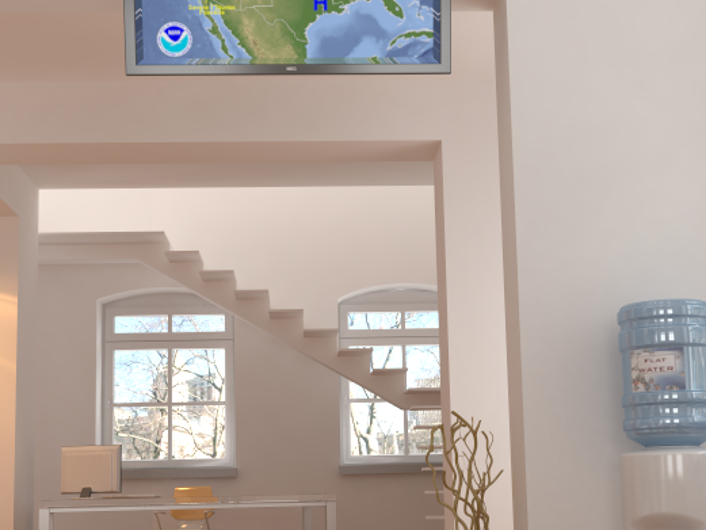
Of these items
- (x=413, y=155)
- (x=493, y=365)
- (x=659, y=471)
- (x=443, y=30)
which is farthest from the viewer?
(x=413, y=155)

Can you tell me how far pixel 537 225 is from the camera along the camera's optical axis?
5160 millimetres

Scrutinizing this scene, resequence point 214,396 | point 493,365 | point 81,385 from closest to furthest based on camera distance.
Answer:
point 493,365 < point 81,385 < point 214,396

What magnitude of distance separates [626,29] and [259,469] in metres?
6.89

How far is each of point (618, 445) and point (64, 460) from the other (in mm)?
5631

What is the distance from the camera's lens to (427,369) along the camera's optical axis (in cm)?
1356

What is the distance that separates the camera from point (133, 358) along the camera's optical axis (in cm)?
1345

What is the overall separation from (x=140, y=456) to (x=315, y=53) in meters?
8.90

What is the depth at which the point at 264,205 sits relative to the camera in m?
11.7

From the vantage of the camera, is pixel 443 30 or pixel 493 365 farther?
pixel 493 365

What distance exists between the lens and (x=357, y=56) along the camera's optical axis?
5186 mm

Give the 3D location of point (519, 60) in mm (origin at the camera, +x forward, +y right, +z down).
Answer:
(5294, 729, -893)

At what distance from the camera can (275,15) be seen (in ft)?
16.9

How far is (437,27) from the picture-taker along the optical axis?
519cm

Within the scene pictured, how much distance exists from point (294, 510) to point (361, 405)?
8.15 ft

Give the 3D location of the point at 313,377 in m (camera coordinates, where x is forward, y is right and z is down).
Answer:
(11.40, -0.37, 1.07)

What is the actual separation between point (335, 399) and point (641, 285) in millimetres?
6500

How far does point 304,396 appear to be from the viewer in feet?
37.3

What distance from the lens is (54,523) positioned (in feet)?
36.2

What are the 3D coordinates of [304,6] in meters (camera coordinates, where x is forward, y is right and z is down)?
(5.16, -0.21, -1.10)

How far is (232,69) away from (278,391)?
653 cm

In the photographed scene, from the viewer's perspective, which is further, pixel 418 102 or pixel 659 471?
pixel 418 102

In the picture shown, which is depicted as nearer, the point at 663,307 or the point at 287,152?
the point at 663,307
